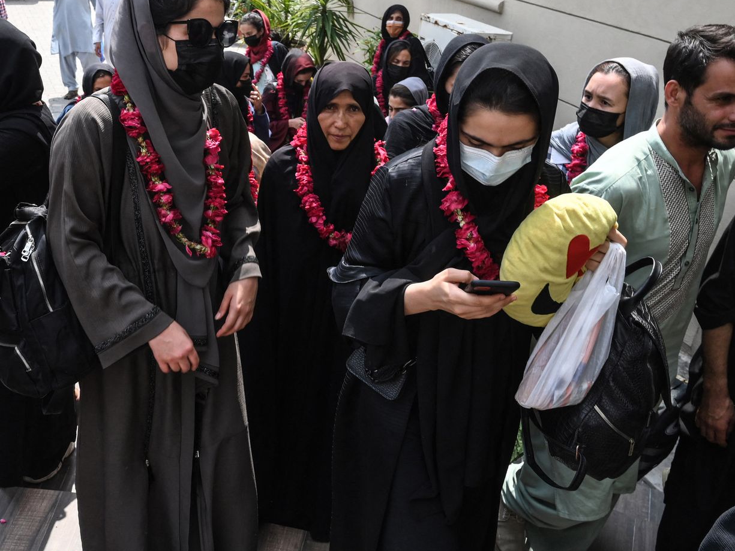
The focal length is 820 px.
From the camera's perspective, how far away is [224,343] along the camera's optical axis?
2.70 metres

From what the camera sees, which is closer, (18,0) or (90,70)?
(90,70)

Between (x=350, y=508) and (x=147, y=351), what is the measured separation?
2.63 ft

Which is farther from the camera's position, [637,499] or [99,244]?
[637,499]

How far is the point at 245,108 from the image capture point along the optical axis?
5.28 meters

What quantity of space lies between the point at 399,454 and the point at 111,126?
126 centimetres

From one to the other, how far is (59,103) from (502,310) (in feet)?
31.6

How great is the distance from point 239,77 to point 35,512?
3.31m

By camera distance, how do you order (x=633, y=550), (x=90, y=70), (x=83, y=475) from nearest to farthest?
(x=83, y=475) < (x=633, y=550) < (x=90, y=70)

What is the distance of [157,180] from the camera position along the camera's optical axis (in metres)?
2.41

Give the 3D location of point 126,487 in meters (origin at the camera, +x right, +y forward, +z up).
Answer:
(-0.78, 2.66, -0.69)

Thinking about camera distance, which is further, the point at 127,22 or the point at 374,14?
the point at 374,14

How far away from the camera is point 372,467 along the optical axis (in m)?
2.44

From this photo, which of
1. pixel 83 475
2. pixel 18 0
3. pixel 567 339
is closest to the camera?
pixel 567 339

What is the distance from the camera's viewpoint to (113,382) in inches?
101

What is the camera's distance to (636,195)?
2682mm

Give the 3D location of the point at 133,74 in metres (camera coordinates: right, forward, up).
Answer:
(-0.66, 2.30, 0.57)

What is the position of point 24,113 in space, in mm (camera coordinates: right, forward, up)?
(-1264, 2997, 600)

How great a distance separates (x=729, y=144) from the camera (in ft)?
8.93

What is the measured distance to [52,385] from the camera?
2416 millimetres

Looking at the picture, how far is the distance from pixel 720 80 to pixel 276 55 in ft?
18.1

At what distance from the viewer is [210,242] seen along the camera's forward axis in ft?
8.29

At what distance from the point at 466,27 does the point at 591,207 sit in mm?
6175
